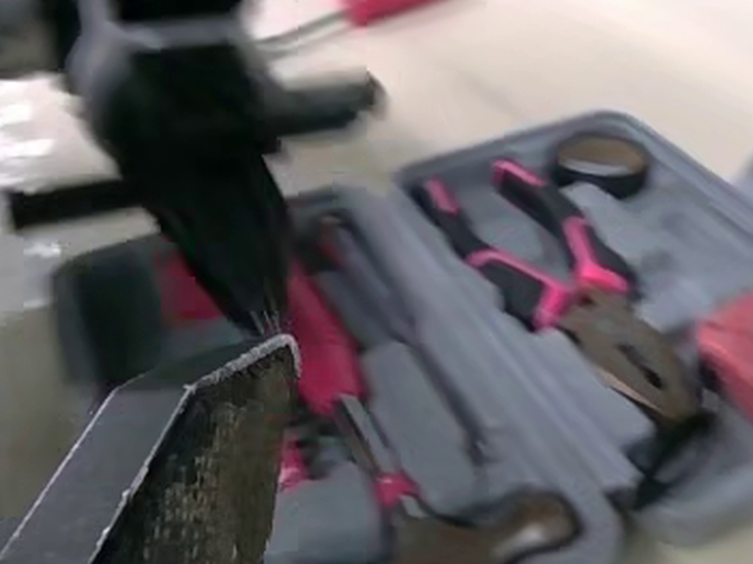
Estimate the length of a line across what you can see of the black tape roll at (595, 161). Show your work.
Physical size ≈ 4.0 cm
Edges: (555, 153), (649, 173)
Apparent size = √((649 - 555)² + (173 - 153)²) = 96 px
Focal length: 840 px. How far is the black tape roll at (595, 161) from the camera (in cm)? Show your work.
Depth = focal length × physical size / apparent size = 840 × 4.0 / 96 = 35.0 cm
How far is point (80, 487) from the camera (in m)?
0.06
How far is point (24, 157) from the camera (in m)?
0.41
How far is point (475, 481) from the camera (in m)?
0.23
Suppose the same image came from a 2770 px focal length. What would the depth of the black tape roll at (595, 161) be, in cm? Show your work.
Depth = focal length × physical size / apparent size = 2770 × 4.0 / 96 = 115.4 cm
